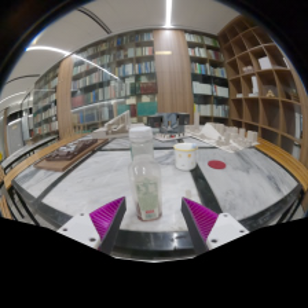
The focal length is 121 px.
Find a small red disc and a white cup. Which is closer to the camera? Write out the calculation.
Small red disc: at (216, 164), depth ≈ 49.2 cm
White cup: at (184, 156), depth ≈ 43.8 cm
Depths: 43.8 < 49.2
Closer: white cup
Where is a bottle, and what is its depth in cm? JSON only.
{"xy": [143, 171], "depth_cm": 20.4}
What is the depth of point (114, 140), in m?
1.010
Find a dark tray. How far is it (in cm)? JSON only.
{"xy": [72, 151], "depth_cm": 62.4}
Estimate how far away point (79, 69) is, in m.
2.063
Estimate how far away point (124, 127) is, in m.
1.110
